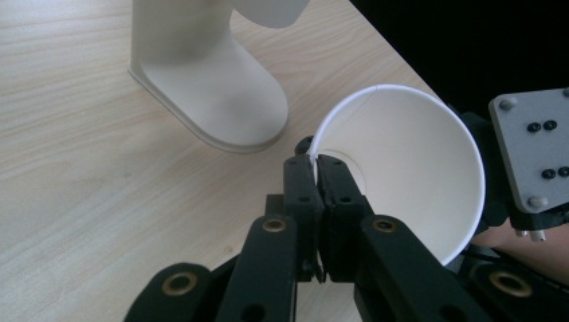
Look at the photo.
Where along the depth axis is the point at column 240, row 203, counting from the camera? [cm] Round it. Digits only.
22
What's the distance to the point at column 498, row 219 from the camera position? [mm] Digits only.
170
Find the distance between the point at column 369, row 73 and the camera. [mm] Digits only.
391
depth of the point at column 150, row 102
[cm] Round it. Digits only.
23
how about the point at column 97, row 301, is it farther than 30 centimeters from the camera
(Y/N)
N
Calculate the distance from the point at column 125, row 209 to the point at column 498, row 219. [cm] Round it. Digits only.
23
